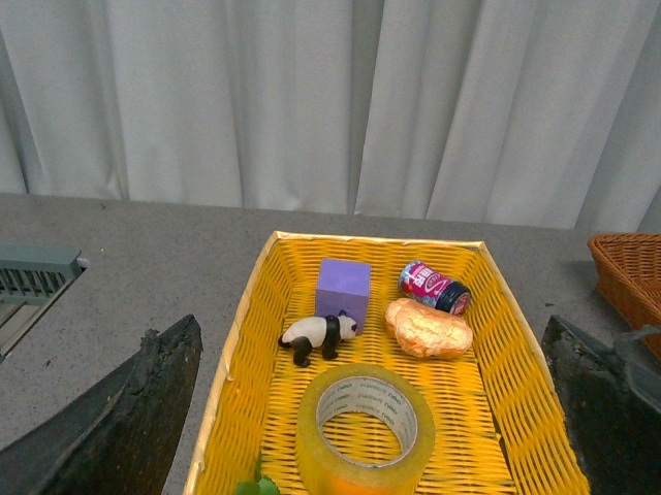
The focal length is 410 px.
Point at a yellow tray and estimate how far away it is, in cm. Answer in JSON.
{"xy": [501, 435], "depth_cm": 38.3}
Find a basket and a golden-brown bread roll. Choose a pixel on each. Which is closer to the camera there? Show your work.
Basket: at (627, 258), depth ≈ 58.4 cm
Golden-brown bread roll: at (426, 330), depth ≈ 42.5 cm
Compare the depths: 42.5 < 58.4
Closer: golden-brown bread roll
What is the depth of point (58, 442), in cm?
6.1
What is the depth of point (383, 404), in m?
0.377
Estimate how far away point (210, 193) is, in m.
0.722
